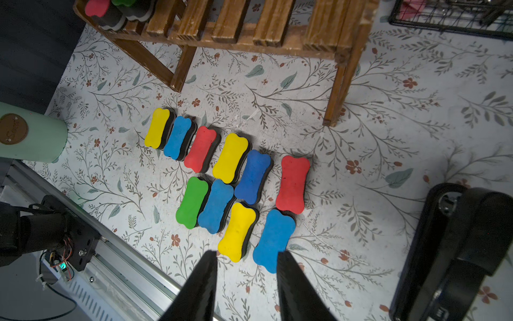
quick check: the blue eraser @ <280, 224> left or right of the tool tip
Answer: Right
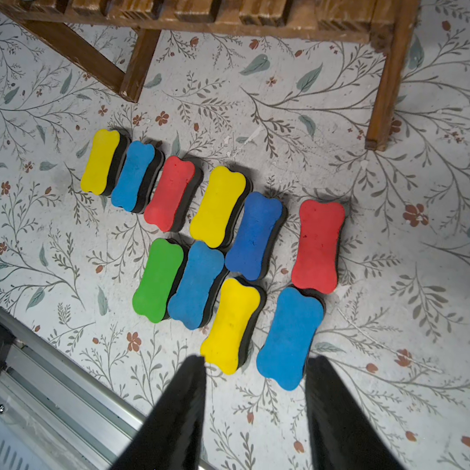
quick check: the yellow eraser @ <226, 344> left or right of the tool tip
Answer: Left
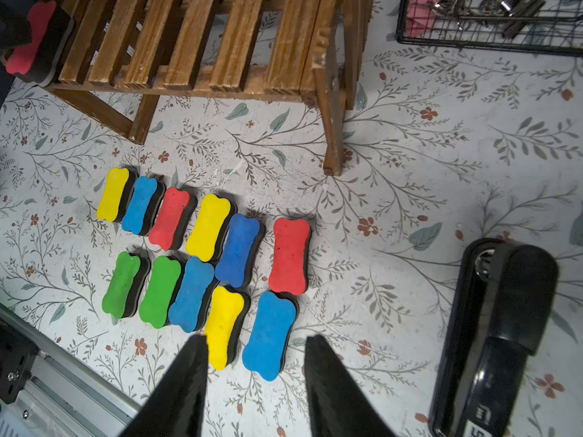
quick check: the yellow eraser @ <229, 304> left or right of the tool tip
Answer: Left
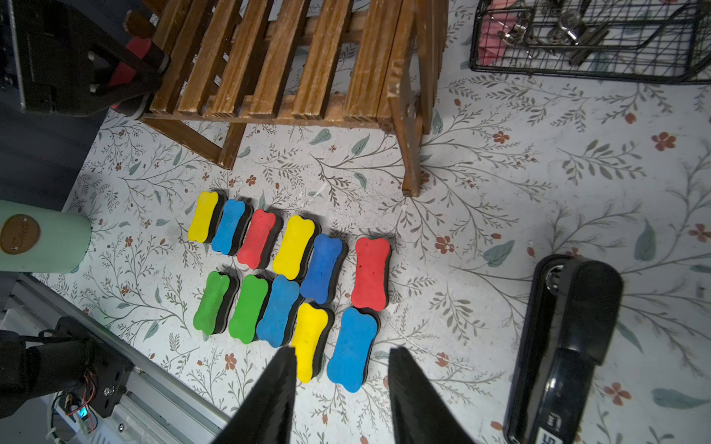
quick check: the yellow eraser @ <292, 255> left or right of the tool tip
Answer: Left
